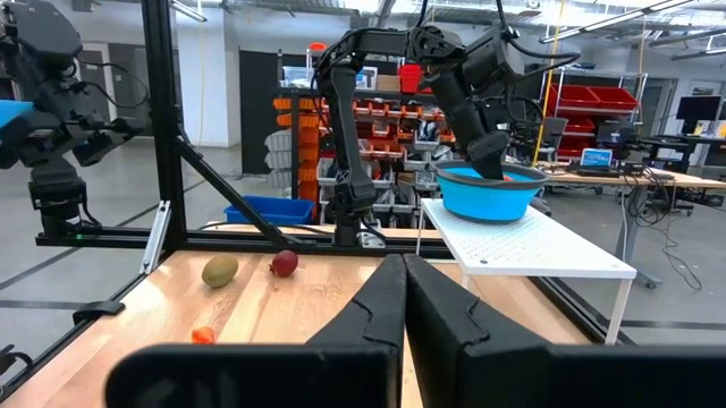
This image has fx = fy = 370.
Input: Planning a pinch grasp on the kiwi located at x=220, y=268: how wide is it?
Output: 0.062 m.
